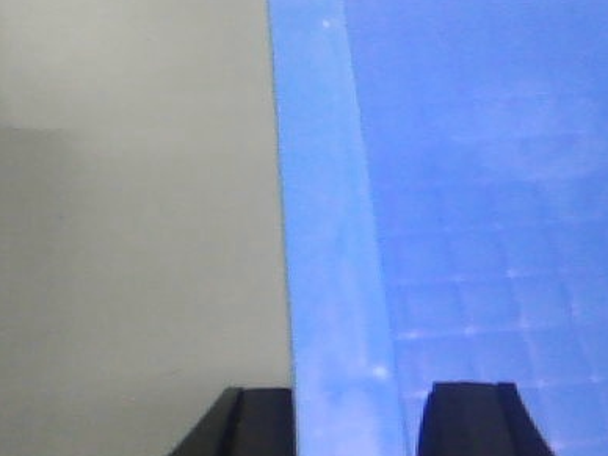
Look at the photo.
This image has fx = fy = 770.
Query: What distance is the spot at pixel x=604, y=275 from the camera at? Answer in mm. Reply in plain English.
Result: Seen from the camera, the spot at pixel x=604, y=275 lies at a depth of 282 millimetres.
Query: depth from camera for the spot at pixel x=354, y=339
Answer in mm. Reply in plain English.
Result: The spot at pixel x=354, y=339 appears at a camera distance of 98 millimetres.
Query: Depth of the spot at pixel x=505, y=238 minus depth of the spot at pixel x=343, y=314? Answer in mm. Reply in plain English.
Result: Measured from the camera, the spot at pixel x=505, y=238 sits behind the spot at pixel x=343, y=314 by 189 millimetres.
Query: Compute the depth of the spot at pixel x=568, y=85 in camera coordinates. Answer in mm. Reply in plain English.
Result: Measured from the camera, the spot at pixel x=568, y=85 is 324 millimetres away.
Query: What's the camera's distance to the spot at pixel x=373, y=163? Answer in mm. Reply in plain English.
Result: The camera is separated from the spot at pixel x=373, y=163 by 385 millimetres.
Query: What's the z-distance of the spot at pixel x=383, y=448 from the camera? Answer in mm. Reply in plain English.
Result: In this image, the depth of the spot at pixel x=383, y=448 is roughly 108 millimetres.
